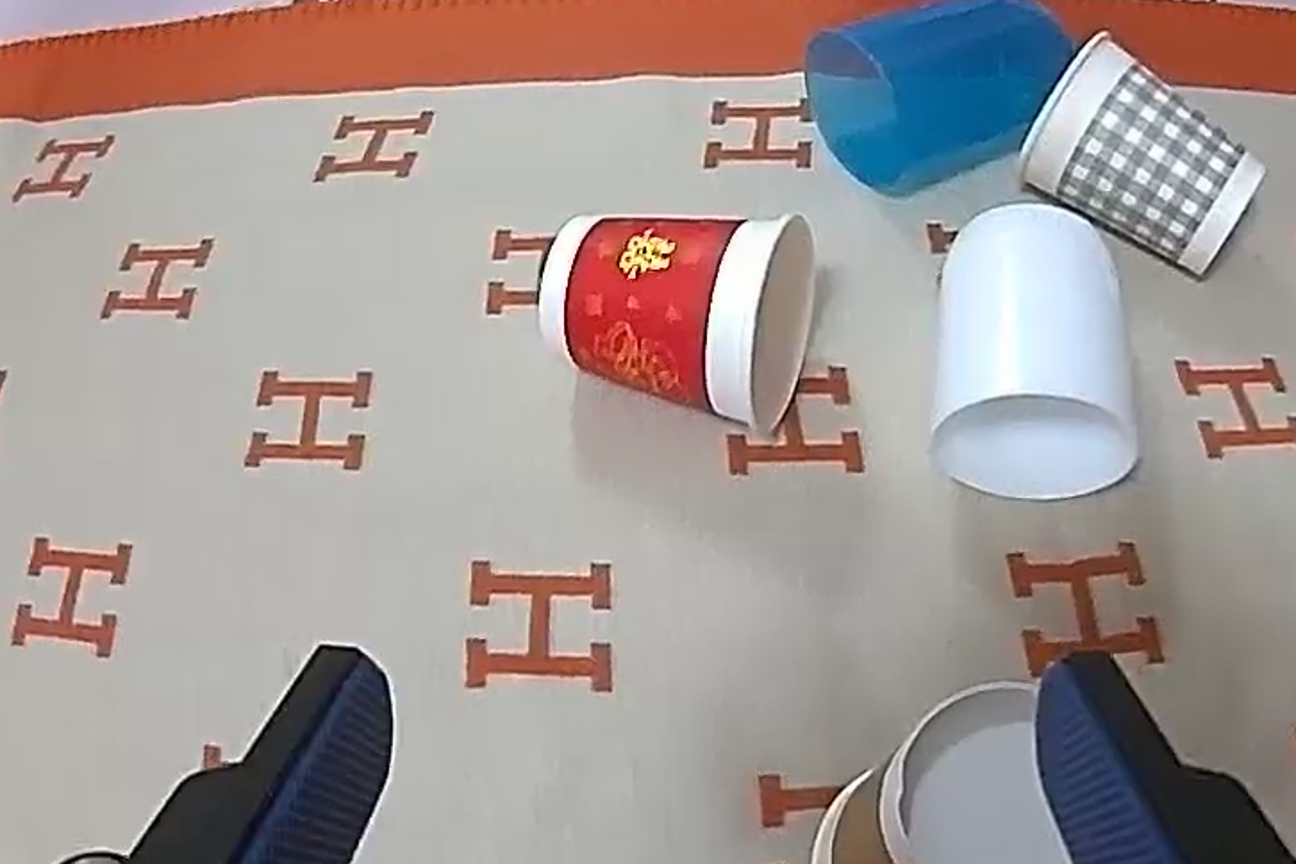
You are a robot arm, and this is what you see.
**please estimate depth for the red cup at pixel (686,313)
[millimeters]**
348 millimeters.

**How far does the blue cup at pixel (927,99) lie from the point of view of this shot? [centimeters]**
42.7 centimeters.

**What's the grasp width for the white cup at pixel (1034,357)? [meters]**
0.064 meters.

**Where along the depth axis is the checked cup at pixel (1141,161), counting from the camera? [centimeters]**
40.1 centimeters.

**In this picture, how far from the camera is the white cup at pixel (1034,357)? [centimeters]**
33.5 centimeters.

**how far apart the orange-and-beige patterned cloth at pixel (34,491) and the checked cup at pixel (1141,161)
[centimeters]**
45.4 centimeters.

